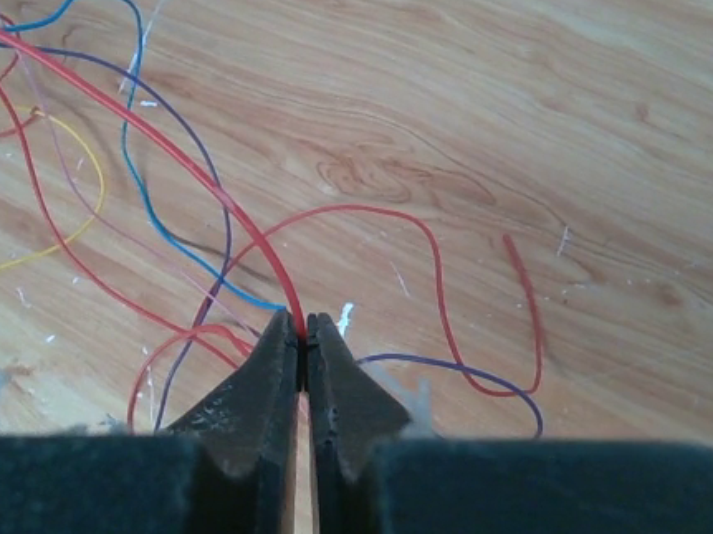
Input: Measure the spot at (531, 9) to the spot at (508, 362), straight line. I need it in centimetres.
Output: 17.1
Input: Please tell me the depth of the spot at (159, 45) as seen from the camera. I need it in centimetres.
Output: 33.3
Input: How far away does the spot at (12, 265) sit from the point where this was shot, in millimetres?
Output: 310
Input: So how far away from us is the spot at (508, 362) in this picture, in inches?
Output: 10.8
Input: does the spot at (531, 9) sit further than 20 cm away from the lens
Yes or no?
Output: Yes.
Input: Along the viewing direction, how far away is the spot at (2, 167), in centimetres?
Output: 32.5
